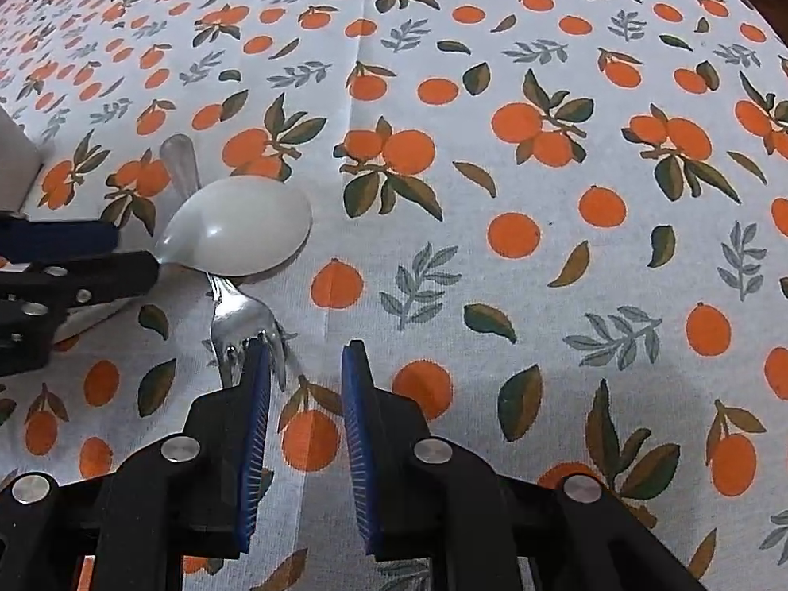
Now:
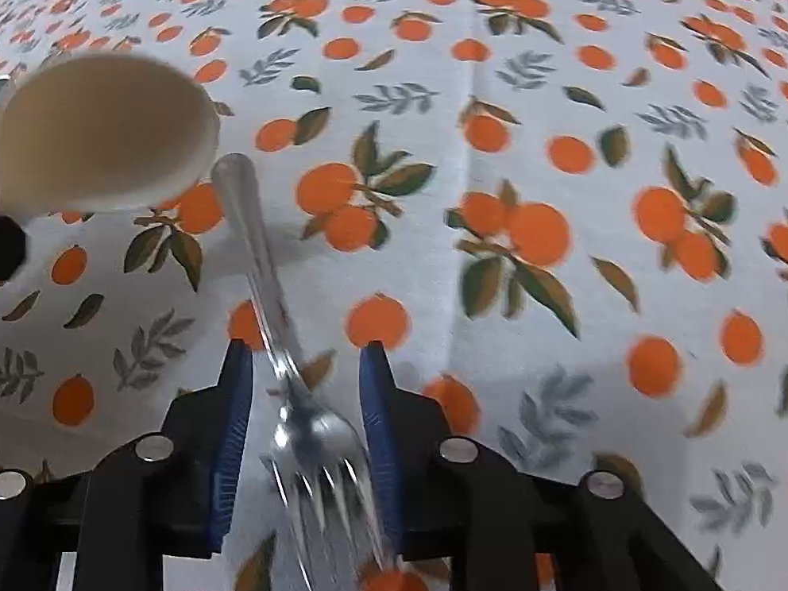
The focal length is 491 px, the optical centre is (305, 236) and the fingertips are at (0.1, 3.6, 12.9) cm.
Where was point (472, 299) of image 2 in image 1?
[354, 205]
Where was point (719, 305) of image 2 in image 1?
[576, 183]
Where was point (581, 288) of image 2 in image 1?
[444, 185]
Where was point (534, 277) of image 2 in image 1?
[404, 183]
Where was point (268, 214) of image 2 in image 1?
[202, 173]
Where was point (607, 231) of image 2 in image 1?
[467, 142]
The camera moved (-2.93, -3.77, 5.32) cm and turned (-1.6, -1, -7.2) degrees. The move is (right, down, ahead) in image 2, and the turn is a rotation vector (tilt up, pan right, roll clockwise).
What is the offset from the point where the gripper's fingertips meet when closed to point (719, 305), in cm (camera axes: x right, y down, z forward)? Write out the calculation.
Same point in image 1: (576, 183)
Lens distortion: too large to triangulate
Estimated depth ≈ 12.9 cm
Right of the camera ≈ 15.0 cm
Down from the camera ≈ 2.5 cm
Offset = (right, down, depth) - fingertips = (15.0, 2.5, 12.9) - (0.1, 3.6, 12.9) = (14.9, -1.1, 0.0) cm
Between the fingers? no
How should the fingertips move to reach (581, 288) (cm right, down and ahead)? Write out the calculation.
Same point in image 1: (444, 185)
Lens distortion: too large to triangulate
Estimated depth ≈ 14.9 cm
Right of the camera ≈ 9.5 cm
Down from the camera ≈ 1.8 cm
Offset = (right, down, depth) - fingertips = (9.5, 1.8, 14.9) - (0.1, 3.6, 12.9) = (9.4, -1.8, 2.0) cm
Between the fingers? no
